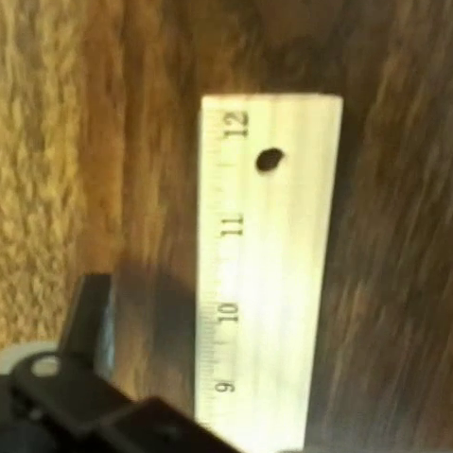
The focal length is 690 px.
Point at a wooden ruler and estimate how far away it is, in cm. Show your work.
Location: (268, 138)
Edges: (198, 274), (322, 278)
Span in the image = √((322 − 198)² + (278 − 274)²) = 124 px
Actual span ≈ 3.1 cm
Distance = focal length × actual span / span in the image = 690 × 3.1 / 124 = 17.2 cm
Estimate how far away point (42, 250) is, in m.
0.17
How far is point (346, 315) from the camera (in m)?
0.19
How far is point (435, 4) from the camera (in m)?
0.15
